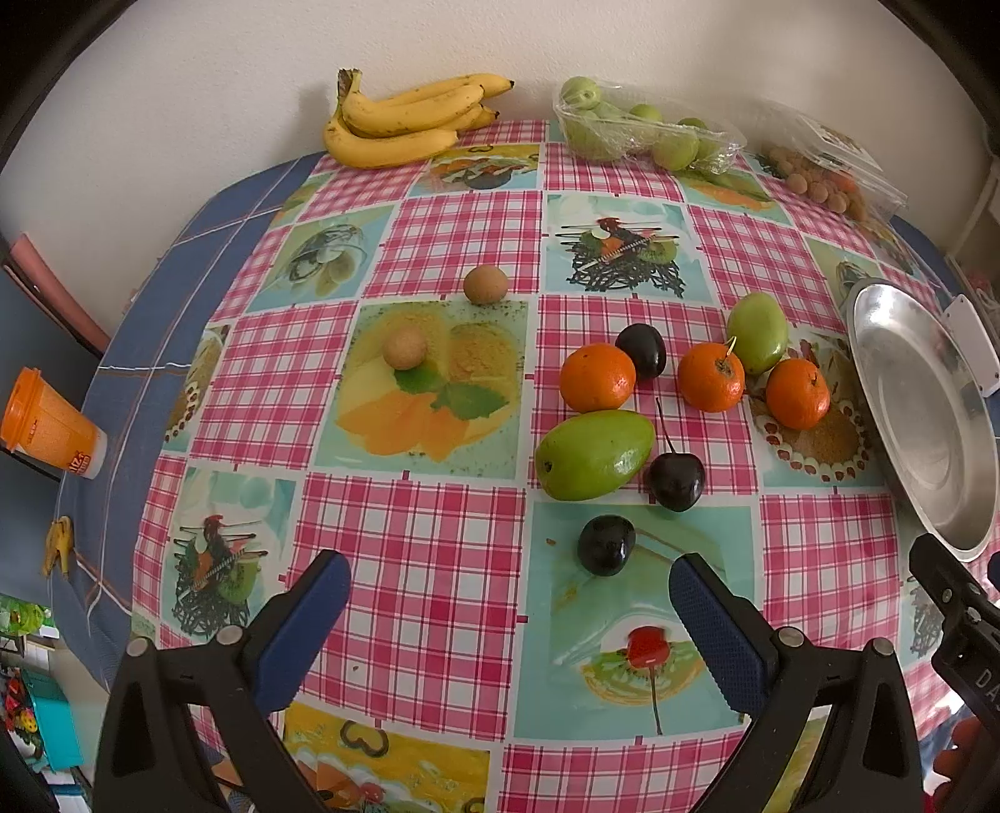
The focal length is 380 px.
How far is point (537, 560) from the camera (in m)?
0.170
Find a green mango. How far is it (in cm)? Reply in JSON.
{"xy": [592, 453], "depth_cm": 15.5}
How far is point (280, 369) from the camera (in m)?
0.231
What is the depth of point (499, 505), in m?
0.182
